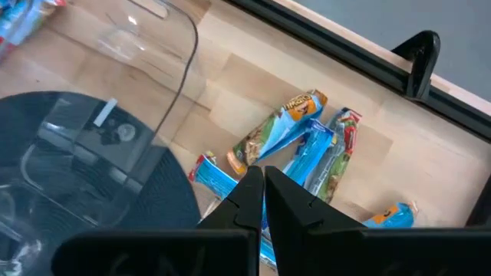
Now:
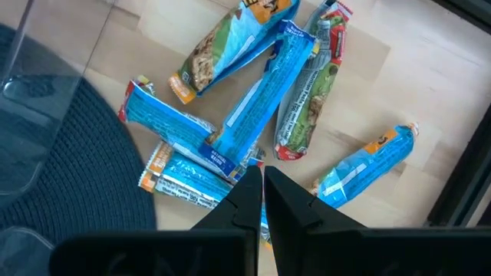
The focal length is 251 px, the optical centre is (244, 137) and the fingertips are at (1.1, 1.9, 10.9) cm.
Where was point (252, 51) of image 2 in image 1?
[286, 139]
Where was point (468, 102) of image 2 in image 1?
[462, 187]
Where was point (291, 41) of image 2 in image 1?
[316, 135]
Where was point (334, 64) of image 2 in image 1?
[347, 153]
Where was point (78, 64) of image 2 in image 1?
[166, 138]
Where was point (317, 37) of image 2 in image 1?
[336, 132]
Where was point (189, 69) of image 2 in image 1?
[242, 149]
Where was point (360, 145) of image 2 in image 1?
[370, 215]
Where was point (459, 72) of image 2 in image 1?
[451, 163]
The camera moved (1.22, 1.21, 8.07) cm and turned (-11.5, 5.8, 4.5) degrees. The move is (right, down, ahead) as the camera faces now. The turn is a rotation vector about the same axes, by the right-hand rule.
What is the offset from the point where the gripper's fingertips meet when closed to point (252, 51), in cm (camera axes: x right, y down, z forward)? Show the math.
Same point in image 1: (286, 139)
Lens distortion: small
Without the rotation = (286, 139) rotated by (11.5, -5.8, -4.5) degrees = (259, 86)
Disparity in y = 86 − 51 = 35 px
Pixels from centre = 86 − 137 = -51 px
Depth = (focal length × move down − pixels from centre × move ahead) / disparity = (251 × 1.21 − (-51) × 8.07) / 35 = (303.71 − (-411.57)) / 35 = 715.28 / 35 = 20.4 cm
Right of the camera = (x − centre x) × depth / focal length = (252 − 244) × 20.4 / 251 = 0.7 cm
Down from the camera = (y − centre y) × depth / focal length = (51 − 137) × 20.4 / 251 = -7.0 cm
Offset = (right, down, depth) − fingertips = (0.7, -7.0, 20.4) − (1.1, 1.9, 10.9) = (-0.4, -8.9, 9.5) cm
Between the fingers? no
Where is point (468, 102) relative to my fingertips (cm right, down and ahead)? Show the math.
Same point in image 1: (462, 187)
Lens distortion: small
Without the rotation = (462, 187) rotated by (11.5, -5.8, -4.5) degrees = (420, 119)
Disparity in x = 420 − 468 = -48 px
Pixels from centre = 420 − 244 = 176 px
Depth = (focal length × move right − pixels from centre × move ahead) / disparity = (251 × 1.22 − 176 × 8.07) / (-48) = (306.22 − 1420.32) / (-48) = -1114.1 / (-48) = 23.2 cm
Right of the camera ≈ 21.1 cm
Down from the camera ≈ -3.3 cm
Offset = (right, down, depth) − fingertips = (21.1, -3.3, 23.2) − (1.1, 1.9, 10.9) = (20.0, -5.2, 12.3) cm
Between the fingers? no
